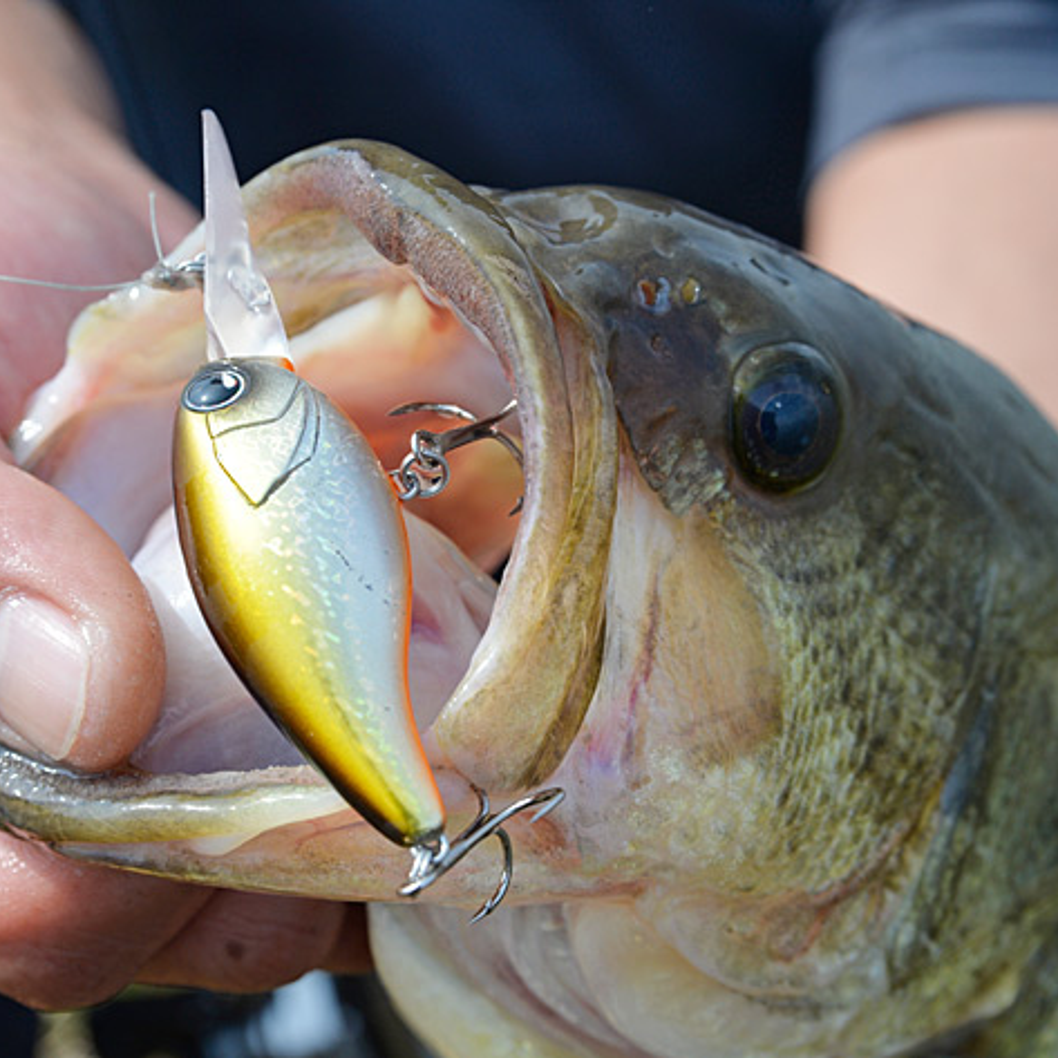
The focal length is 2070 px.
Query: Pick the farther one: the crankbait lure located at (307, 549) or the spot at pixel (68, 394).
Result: the spot at pixel (68, 394)
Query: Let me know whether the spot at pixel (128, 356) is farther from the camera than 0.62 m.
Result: no
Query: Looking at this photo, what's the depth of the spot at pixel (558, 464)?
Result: 0.227 m
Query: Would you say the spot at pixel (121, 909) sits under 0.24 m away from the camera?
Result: no
